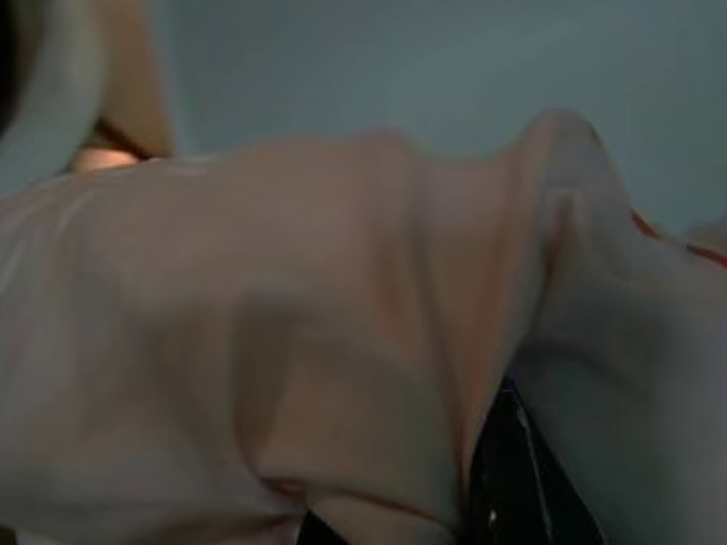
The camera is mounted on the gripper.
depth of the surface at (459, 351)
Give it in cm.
8.4 cm
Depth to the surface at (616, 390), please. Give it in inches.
3.6 in
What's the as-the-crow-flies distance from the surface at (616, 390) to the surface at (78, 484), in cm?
7.6 cm
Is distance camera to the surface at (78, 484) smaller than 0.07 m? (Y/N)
N
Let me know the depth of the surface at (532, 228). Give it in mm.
91 mm
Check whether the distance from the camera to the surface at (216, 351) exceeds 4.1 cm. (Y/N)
Y
